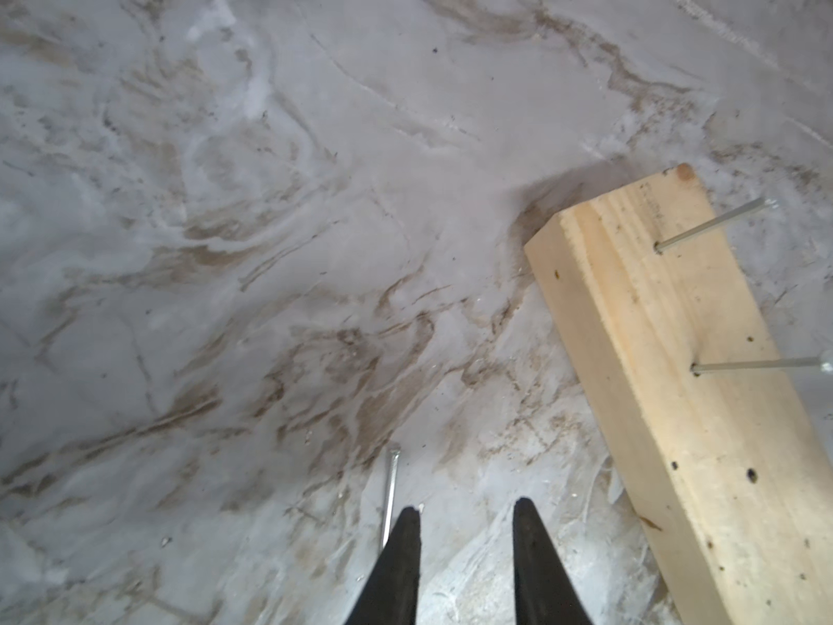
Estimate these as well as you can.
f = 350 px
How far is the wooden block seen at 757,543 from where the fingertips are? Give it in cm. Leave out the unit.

13.8

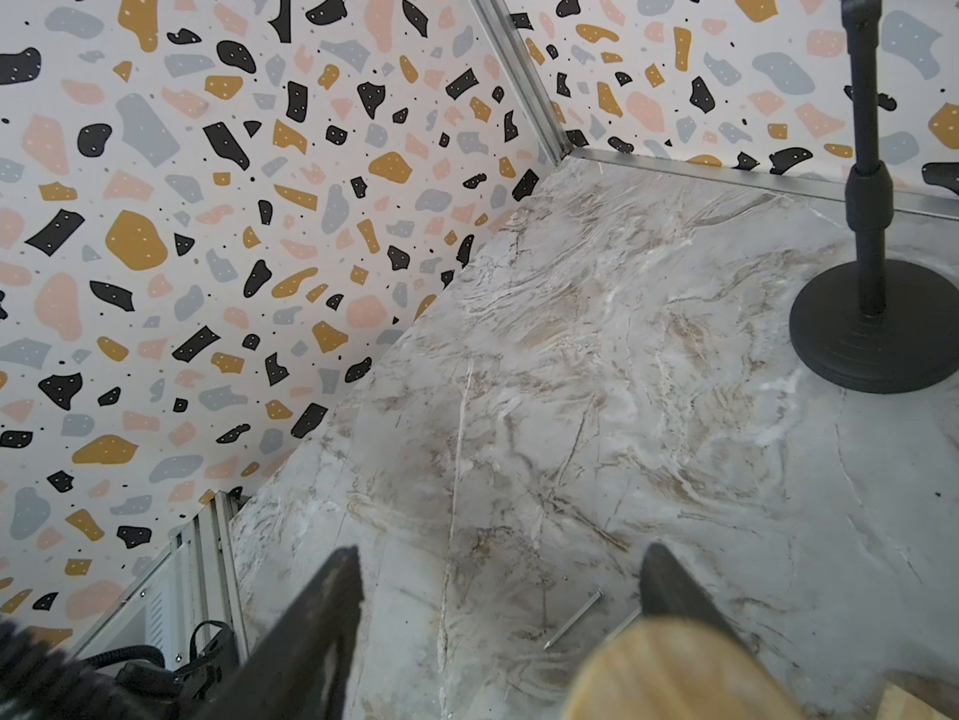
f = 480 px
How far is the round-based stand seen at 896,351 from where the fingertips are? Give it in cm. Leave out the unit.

38.9

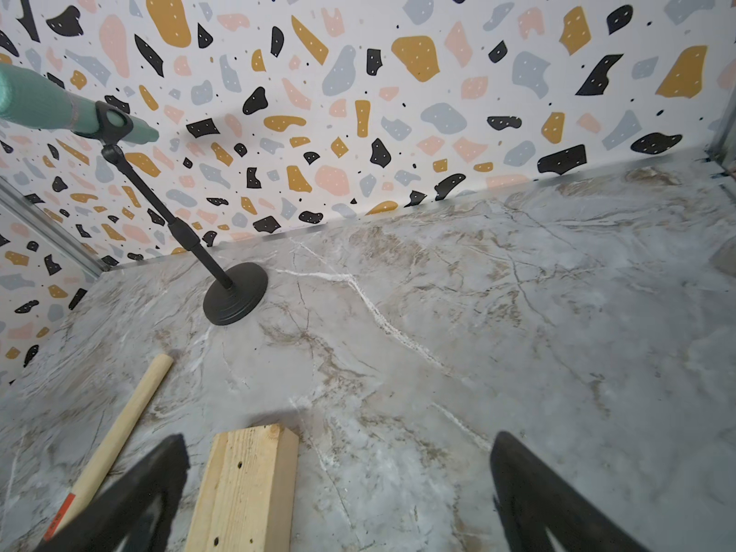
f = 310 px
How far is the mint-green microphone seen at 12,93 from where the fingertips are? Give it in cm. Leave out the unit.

35.4

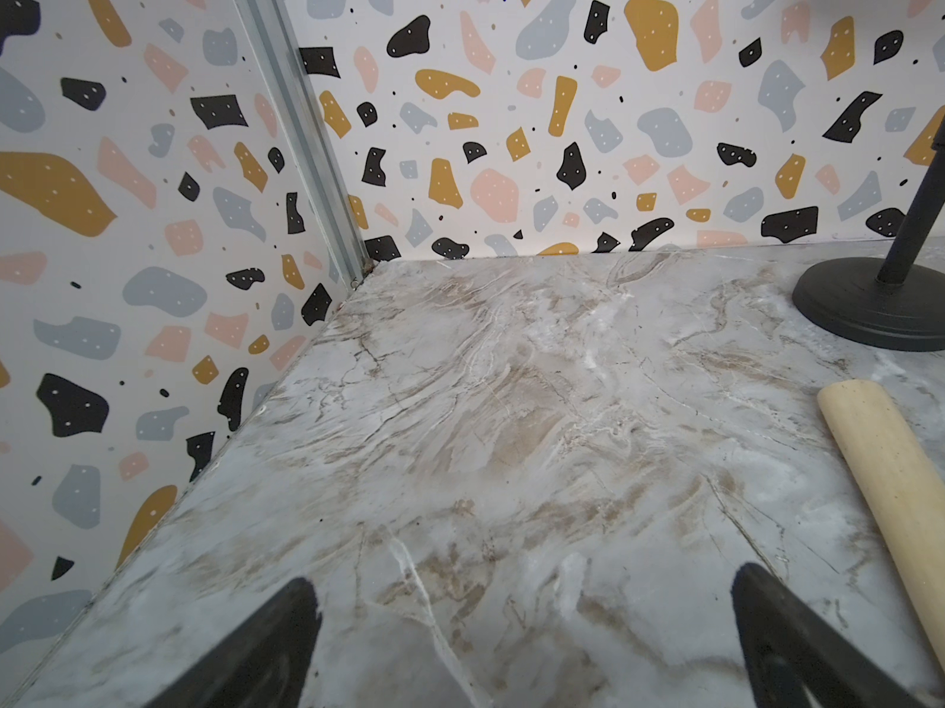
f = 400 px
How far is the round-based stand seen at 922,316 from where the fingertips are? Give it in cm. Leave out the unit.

35.9

